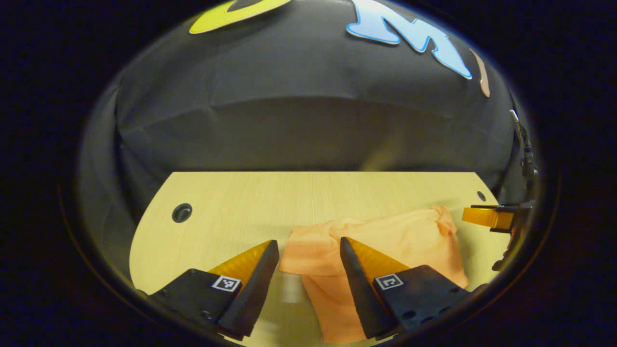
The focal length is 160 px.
Could you check which is nearer to the camera, the pale wooden table at pixel (231, 202) or pixel (395, 93)?
a: pixel (395, 93)
b: the pale wooden table at pixel (231, 202)
Answer: a
Please give distance of pixel (181, 218) from the pale wooden table at pixel (231, 202).
a: 0.157 m
b: 0.106 m
Answer: a
Which object has the greater depth, pixel (397, 146) or pixel (383, 279)?
a: pixel (397, 146)
b: pixel (383, 279)
Answer: a
Is pixel (181, 218) at a shallower depth than pixel (178, 165)?
a: Yes
b: No
Answer: a
how far pixel (430, 173) from pixel (395, 93)
a: 0.153 m
b: 0.102 m
c: 0.232 m
d: 0.350 m
Answer: d
depth of pixel (430, 173)
a: 0.412 m
b: 0.722 m
Answer: a
